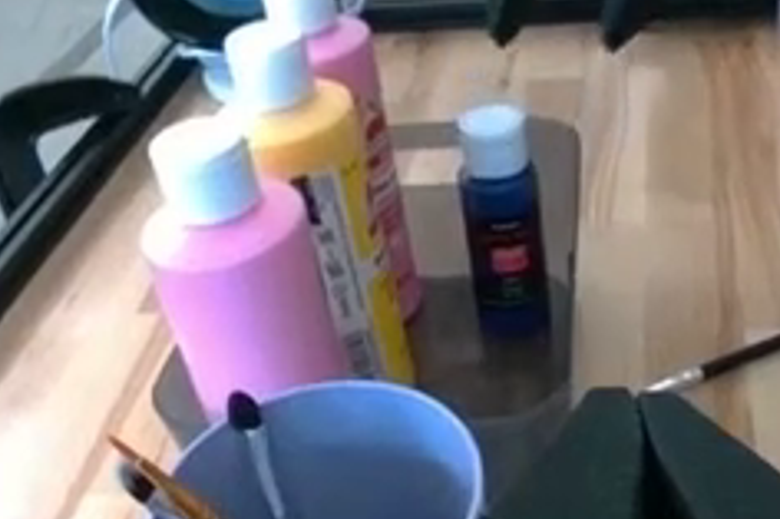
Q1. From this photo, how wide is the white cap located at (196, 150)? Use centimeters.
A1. about 2.8 centimetres

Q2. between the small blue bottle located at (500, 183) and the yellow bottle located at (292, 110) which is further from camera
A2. the small blue bottle

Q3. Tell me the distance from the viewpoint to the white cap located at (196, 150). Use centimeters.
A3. about 30.9 centimetres

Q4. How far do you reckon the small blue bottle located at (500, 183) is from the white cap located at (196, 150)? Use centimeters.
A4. about 15.8 centimetres

